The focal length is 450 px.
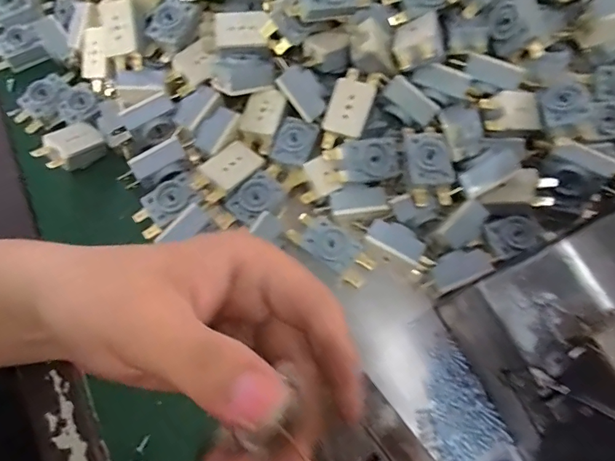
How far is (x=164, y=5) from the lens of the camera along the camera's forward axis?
329 mm

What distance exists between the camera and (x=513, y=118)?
0.296 meters

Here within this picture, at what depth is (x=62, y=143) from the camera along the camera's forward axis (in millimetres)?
333

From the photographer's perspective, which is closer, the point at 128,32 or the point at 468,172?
the point at 468,172

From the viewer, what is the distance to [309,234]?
0.974 ft

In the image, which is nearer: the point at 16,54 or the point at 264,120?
the point at 264,120

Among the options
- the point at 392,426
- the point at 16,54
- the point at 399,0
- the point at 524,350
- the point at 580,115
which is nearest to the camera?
the point at 524,350

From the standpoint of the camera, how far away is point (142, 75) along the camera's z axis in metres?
0.330

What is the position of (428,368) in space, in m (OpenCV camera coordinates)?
(0.076, 0.087, 0.282)

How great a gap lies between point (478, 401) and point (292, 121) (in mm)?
220

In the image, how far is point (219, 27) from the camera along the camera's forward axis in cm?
31.6

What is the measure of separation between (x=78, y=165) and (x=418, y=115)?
0.836 feet

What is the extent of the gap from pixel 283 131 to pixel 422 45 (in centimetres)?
10.7

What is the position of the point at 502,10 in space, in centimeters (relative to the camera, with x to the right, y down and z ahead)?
(12.9, -14.6, 29.7)

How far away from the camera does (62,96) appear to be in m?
0.363

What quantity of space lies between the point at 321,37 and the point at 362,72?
4.1cm

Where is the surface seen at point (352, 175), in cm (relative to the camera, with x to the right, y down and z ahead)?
(2.9, -3.6, 29.3)

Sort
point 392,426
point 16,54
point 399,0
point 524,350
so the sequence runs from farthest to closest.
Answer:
point 16,54, point 399,0, point 392,426, point 524,350

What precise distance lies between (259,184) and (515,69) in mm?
188

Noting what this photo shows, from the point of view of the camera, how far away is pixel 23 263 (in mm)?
194

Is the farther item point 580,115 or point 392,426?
point 580,115

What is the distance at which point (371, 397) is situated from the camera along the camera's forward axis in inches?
10.05

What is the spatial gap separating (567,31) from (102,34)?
331mm
